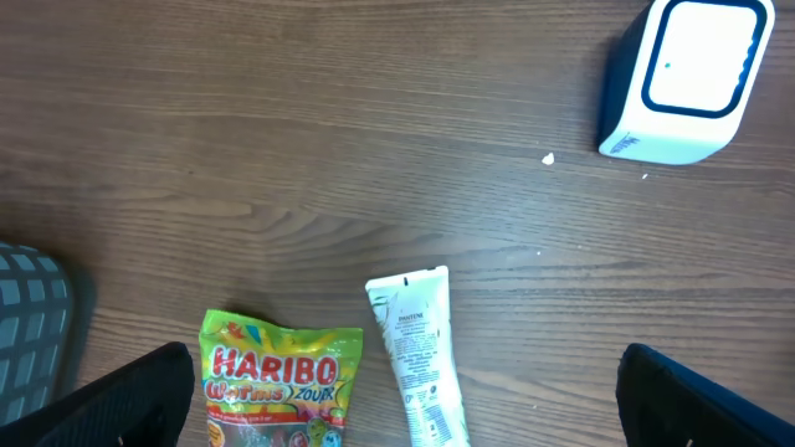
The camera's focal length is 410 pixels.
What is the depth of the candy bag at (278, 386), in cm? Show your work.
Physical size ~ 12.6 cm
Opposite edges: (203, 376), (349, 396)
Apparent size = sqrt((349 - 203)**2 + (396 - 376)**2) = 147 px
Distance = focal length * physical size / apparent size = 410 * 12.6 / 147 = 35.1 cm
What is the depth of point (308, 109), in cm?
40.0
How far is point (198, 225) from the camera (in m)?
0.40
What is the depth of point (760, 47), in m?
0.30
